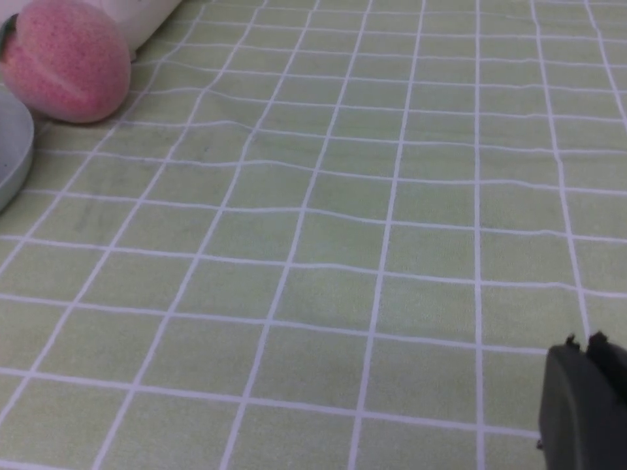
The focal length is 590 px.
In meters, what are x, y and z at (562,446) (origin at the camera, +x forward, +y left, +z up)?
(0.083, -0.036, -0.030)

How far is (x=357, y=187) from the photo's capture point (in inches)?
13.52

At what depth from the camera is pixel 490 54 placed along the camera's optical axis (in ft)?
1.47

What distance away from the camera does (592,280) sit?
27.7 centimetres

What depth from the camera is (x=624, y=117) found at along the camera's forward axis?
373mm

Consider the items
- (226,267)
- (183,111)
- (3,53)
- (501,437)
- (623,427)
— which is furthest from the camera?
(183,111)

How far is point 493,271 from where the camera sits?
0.29 m

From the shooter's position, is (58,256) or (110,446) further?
(58,256)

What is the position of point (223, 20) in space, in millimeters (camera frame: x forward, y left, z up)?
(523, 78, 185)

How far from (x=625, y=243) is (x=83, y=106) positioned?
325mm

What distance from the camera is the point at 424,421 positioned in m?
0.23

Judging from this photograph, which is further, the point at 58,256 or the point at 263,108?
the point at 263,108

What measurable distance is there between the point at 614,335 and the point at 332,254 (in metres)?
0.14

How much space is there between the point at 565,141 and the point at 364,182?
0.13 metres

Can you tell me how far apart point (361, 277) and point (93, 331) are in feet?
0.42

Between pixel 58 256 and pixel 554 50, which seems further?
pixel 554 50

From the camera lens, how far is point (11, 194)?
1.134 ft

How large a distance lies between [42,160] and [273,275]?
0.605 ft

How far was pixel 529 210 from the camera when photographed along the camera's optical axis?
317 millimetres

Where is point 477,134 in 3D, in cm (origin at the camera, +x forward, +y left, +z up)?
(37.3, -10.4, 6.4)

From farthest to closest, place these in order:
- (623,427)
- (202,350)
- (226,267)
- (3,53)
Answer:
(3,53), (226,267), (202,350), (623,427)

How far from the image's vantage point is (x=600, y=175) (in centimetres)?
33.2

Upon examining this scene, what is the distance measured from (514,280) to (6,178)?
27.8 centimetres
